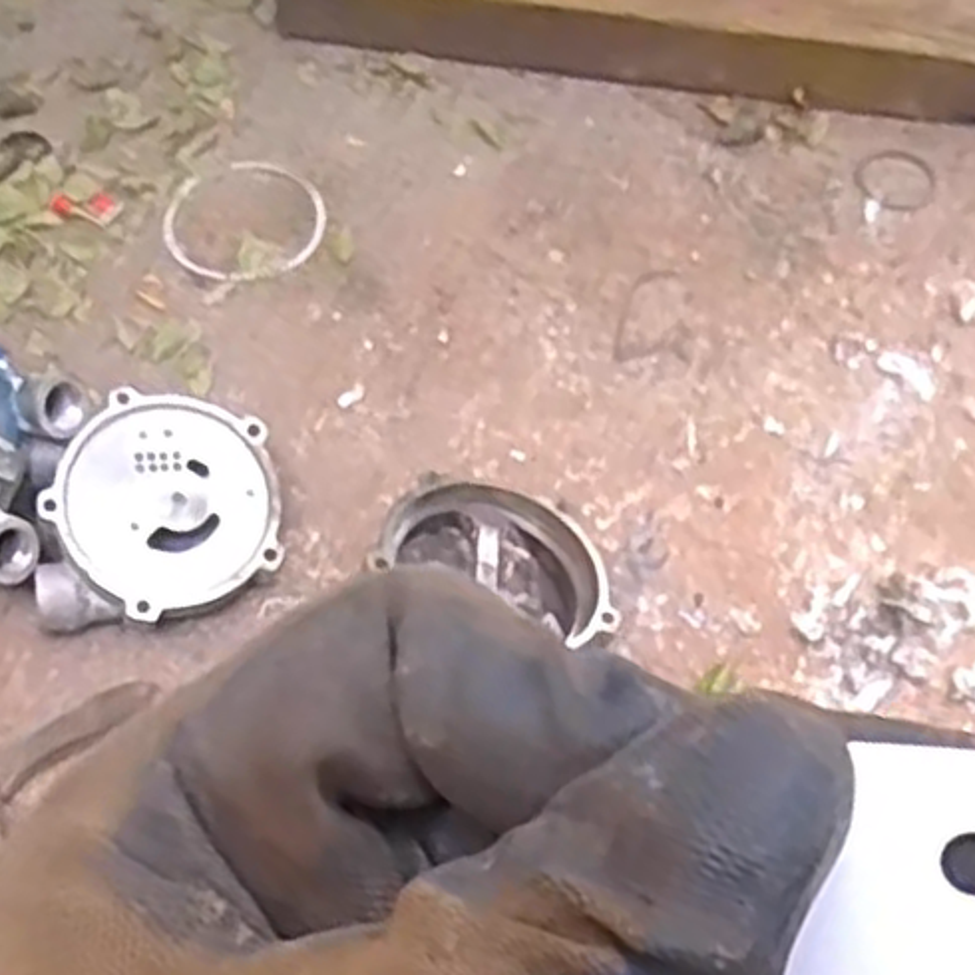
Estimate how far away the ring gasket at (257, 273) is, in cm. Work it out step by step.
Edge pixels: (161, 220), (328, 220)
Real size ≈ 15.2 cm
Size in pixels = 328 − 161 = 167 px
Focal length ≈ 1290 px
Distance from the camera = focal length × real size ÷ size in pixels = 1290 × 15.2 ÷ 167 = 117.4 cm
